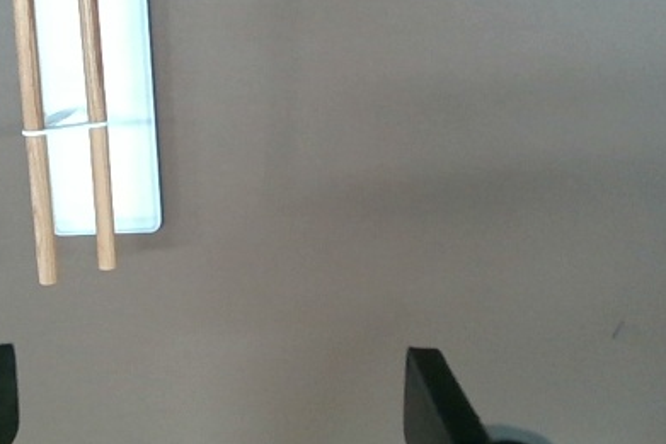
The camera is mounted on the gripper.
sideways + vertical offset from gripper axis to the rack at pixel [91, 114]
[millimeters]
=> 118 mm to the left, then 49 mm up
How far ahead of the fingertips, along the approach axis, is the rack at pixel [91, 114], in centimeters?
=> 36.3 cm
